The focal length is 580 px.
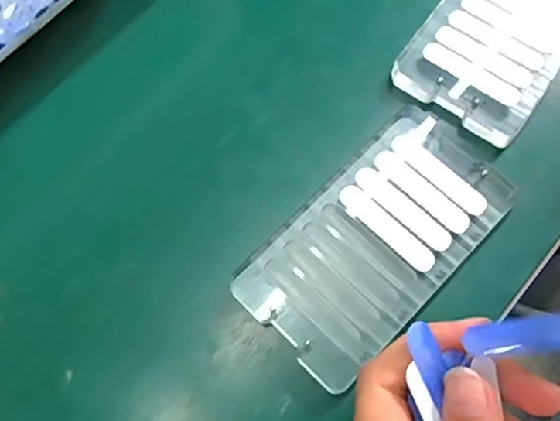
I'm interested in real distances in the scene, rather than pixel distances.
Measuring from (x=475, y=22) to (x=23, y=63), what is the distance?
0.231 meters

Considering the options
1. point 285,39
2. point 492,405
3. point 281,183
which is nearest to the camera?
point 492,405

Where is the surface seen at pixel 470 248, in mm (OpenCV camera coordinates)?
(83, 17, 254)

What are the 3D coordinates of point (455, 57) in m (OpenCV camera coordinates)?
(0.086, -0.075, 0.286)

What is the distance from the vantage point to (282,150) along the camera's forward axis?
280mm

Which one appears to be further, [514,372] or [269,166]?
[269,166]

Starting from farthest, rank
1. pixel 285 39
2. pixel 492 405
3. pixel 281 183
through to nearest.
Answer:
1. pixel 285 39
2. pixel 281 183
3. pixel 492 405

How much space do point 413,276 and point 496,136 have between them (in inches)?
3.31

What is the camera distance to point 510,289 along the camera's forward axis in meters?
0.263

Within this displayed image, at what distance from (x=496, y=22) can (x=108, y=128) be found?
0.657ft

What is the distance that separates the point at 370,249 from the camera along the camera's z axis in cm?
25.7

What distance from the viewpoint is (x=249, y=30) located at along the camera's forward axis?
30.9cm

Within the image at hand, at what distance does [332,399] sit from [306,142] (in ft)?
0.388

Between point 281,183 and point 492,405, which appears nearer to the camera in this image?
point 492,405

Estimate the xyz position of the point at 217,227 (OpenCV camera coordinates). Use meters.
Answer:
(-0.029, 0.008, 0.270)

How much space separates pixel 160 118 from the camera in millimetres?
289

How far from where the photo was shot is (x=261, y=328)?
255mm

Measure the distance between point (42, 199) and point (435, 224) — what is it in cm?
18.2

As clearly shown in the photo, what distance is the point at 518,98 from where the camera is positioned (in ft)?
0.912

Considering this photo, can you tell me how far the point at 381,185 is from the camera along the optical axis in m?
0.265

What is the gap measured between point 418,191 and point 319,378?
0.308 feet

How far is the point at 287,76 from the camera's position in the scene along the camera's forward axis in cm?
29.6

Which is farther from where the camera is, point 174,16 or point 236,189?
point 174,16
